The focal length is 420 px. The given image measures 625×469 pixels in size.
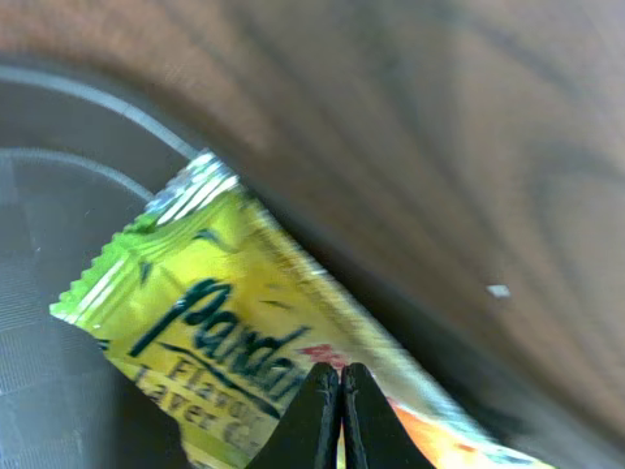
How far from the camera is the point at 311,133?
0.116m

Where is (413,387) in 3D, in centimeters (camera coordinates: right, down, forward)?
(2.8, 4.2, 11.5)

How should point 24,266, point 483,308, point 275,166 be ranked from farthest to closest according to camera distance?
point 483,308 → point 275,166 → point 24,266

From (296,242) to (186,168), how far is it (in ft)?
0.108

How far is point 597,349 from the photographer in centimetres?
16.1

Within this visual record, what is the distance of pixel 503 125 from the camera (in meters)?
0.143

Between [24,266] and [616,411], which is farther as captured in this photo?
[616,411]

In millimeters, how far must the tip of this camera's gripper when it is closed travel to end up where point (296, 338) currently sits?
15

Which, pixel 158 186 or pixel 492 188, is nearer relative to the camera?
pixel 158 186

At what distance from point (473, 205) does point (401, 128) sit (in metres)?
0.036

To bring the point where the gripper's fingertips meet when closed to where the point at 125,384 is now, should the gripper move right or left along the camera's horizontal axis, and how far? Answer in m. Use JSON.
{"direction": "left", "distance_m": 0.045}

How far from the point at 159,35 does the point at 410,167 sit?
2.99 inches

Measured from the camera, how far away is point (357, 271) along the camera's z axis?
0.119 m

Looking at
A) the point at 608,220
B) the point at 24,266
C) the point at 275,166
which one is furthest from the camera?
the point at 608,220

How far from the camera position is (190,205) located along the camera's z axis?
0.313 ft

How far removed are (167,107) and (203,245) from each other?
34mm

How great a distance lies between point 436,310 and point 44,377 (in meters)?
0.103

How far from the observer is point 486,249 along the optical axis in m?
0.139

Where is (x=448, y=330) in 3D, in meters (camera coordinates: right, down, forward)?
(0.043, 0.030, 0.131)

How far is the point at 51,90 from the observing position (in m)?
0.090

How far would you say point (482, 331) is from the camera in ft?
0.452

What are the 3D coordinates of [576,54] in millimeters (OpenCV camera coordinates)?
(103, -70, 158)

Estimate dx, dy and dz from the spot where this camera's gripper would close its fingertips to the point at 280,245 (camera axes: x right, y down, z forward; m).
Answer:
(-0.012, -0.031, 0.010)

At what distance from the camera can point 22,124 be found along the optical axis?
0.287 ft

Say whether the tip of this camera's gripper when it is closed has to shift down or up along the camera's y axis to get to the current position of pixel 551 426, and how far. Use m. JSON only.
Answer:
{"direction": "down", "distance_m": 0.034}

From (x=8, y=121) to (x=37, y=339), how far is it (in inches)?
1.73
